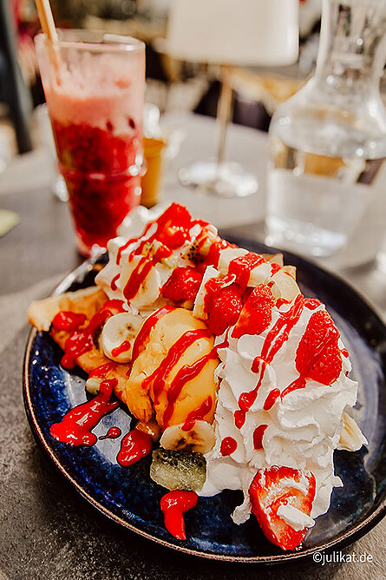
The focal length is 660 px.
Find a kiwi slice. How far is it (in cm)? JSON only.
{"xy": [179, 469], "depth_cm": 31.3}
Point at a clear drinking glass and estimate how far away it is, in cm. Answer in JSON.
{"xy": [96, 126], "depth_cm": 44.1}
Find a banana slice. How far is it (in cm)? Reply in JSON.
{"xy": [189, 438], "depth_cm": 31.7}
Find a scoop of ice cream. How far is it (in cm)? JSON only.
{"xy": [173, 370], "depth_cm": 32.4}
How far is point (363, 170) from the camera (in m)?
0.475
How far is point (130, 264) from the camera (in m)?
0.365
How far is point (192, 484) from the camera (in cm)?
30.9
